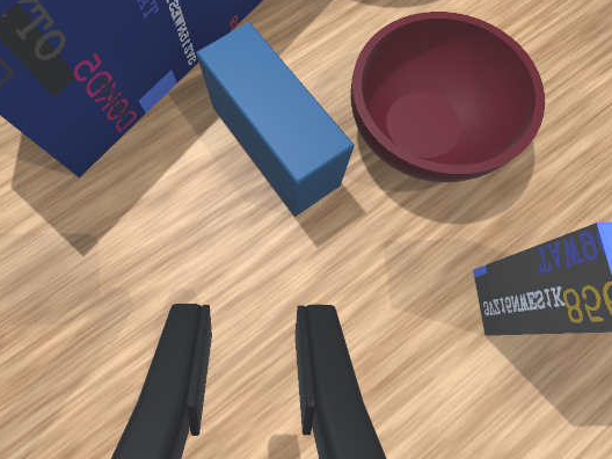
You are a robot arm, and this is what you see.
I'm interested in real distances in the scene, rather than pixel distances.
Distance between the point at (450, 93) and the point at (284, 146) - 0.113 m
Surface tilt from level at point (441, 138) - 0 deg
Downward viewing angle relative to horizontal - 75 deg
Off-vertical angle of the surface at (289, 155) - 90 deg
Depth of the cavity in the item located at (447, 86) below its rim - 0.034 m
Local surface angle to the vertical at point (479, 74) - 33 deg
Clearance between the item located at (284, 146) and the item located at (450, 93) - 0.014 m
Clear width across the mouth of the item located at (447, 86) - 0.078 m
